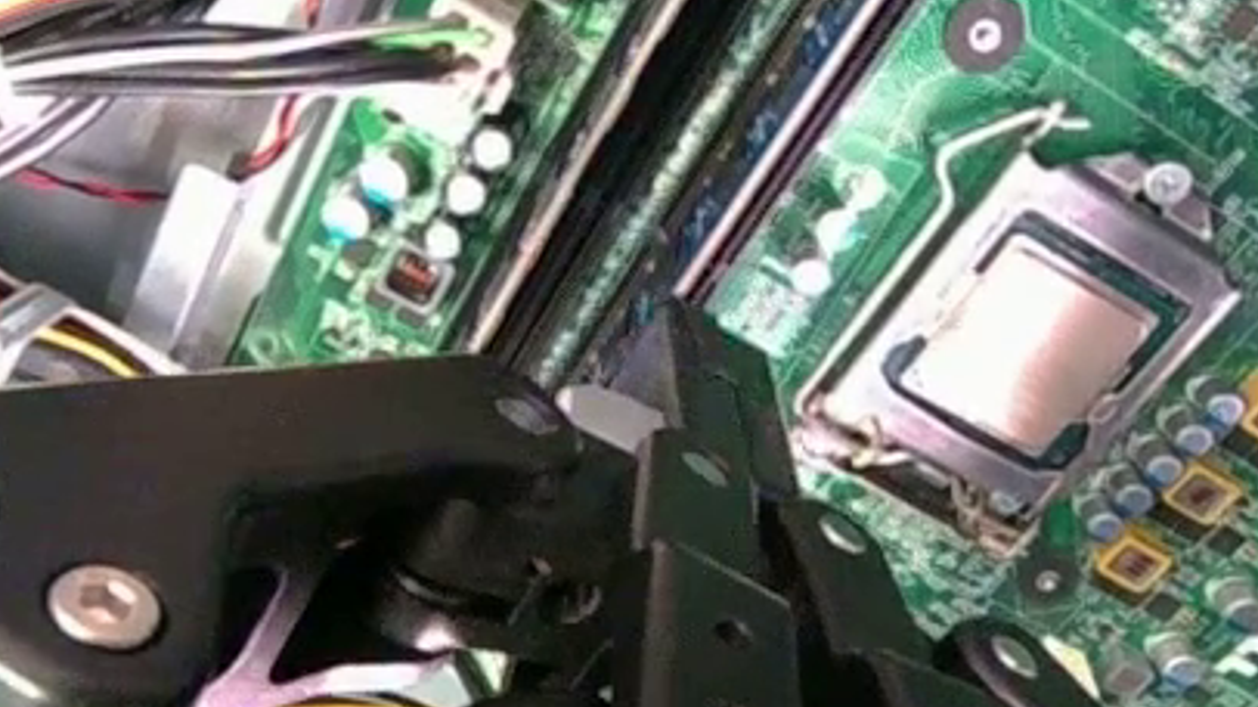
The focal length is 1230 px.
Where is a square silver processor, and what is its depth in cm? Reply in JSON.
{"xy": [1020, 336], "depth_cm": 20.6}
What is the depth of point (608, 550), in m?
0.118
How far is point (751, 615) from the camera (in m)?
0.099
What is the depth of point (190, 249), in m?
0.222
